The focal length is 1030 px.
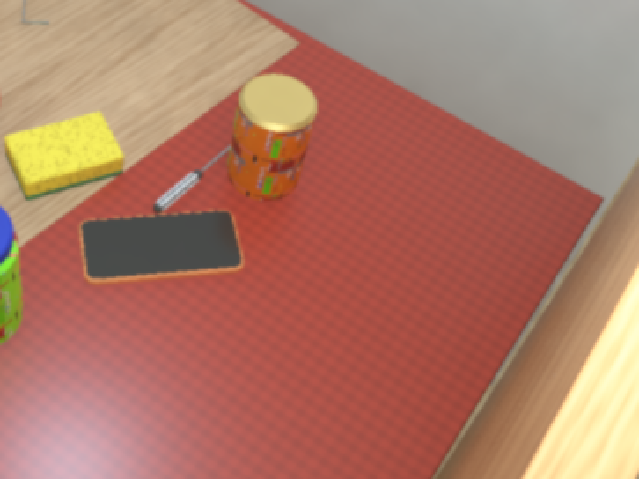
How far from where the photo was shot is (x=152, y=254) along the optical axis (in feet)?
3.131

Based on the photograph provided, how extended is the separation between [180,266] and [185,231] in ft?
0.136

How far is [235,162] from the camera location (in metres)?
1.004

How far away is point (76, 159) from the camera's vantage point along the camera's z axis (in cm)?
97.9

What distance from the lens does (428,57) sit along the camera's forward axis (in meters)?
1.418

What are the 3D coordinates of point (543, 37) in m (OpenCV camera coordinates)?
(0.276, -0.250, 1.303)

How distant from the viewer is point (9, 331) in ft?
2.851

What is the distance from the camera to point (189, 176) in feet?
3.331

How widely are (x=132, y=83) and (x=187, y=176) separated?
147mm

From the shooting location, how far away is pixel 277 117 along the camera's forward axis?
0.948 metres

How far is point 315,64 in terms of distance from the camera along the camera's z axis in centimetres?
116.2

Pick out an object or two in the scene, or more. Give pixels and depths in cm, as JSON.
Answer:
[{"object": "phone", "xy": [159, 247], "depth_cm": 96.1}, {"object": "sponge", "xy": [64, 155], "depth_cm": 97.9}]

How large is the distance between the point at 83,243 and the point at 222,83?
267 millimetres

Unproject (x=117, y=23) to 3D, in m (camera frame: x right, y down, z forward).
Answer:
(-0.227, -0.242, 1.142)

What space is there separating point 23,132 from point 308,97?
0.918 ft
